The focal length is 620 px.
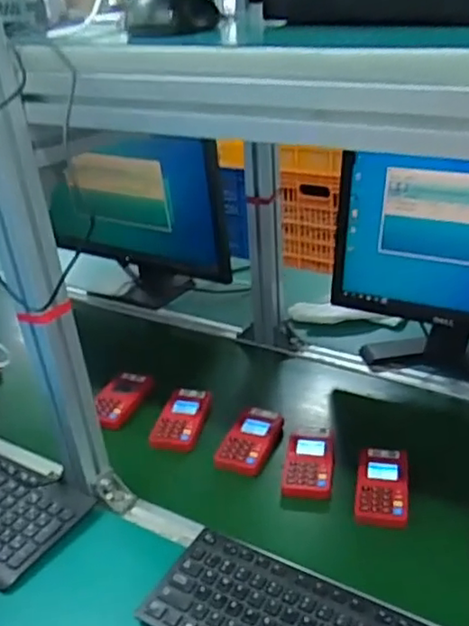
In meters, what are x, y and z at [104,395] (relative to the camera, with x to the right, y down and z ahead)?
(-0.196, 0.126, 0.929)

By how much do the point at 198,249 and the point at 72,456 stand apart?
529 mm

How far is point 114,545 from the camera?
0.674 metres

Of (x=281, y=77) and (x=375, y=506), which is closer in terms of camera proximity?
(x=281, y=77)

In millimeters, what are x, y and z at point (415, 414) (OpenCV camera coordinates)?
(282, 158, 938)

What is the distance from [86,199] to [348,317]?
539 millimetres

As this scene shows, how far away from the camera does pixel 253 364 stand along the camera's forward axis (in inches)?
42.81

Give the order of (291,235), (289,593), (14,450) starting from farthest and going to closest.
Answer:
(291,235)
(14,450)
(289,593)

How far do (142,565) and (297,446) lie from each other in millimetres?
261

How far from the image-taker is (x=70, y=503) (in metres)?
0.725

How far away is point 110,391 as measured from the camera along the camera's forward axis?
932 mm

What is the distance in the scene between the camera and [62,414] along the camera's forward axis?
0.686 m

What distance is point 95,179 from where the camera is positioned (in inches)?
46.60

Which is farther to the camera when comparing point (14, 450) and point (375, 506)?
point (14, 450)

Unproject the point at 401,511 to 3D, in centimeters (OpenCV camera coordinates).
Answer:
(19.4, 23.0, 68.4)

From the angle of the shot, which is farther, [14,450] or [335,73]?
[14,450]

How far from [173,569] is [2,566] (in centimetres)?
19.5

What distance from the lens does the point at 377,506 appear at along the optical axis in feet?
2.286

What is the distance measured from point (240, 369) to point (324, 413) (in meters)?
0.175

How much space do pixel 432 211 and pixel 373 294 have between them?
0.154m

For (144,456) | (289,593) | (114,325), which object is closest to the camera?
(289,593)

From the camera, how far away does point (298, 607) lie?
0.566 m

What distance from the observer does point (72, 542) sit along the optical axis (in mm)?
684
